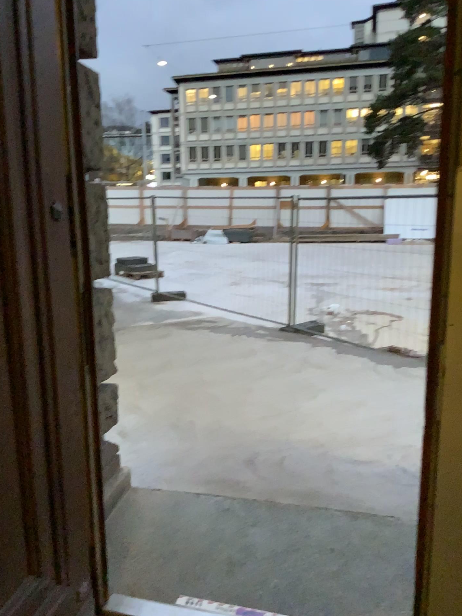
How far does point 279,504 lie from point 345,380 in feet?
7.60

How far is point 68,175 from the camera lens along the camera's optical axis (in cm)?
157

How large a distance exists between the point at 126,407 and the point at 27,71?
3147mm

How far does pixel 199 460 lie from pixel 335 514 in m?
0.92

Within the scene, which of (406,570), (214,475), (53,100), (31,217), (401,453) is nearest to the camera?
(31,217)

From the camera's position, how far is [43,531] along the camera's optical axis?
1.48 m

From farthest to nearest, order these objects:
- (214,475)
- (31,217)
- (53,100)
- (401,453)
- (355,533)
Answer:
(401,453) → (214,475) → (355,533) → (53,100) → (31,217)

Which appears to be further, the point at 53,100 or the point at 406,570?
the point at 406,570

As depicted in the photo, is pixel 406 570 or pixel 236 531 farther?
pixel 236 531

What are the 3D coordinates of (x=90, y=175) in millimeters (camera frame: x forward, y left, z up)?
(2163, 592, 555)

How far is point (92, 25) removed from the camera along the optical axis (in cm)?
208

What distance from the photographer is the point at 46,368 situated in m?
1.47

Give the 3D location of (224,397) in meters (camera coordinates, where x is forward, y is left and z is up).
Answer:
(4.35, 0.06, -0.75)

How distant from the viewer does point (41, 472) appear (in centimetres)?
145

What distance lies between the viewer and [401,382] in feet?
15.2

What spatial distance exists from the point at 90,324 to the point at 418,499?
1.20 meters

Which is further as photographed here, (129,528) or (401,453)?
(401,453)

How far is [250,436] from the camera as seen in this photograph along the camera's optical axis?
351cm

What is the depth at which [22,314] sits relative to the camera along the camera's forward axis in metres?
1.34

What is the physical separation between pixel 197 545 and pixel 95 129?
1887 millimetres

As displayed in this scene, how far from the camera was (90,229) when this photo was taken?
7.16ft

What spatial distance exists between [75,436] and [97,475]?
25cm

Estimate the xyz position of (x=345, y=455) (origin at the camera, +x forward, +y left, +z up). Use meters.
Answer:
(3.18, -0.70, -0.90)
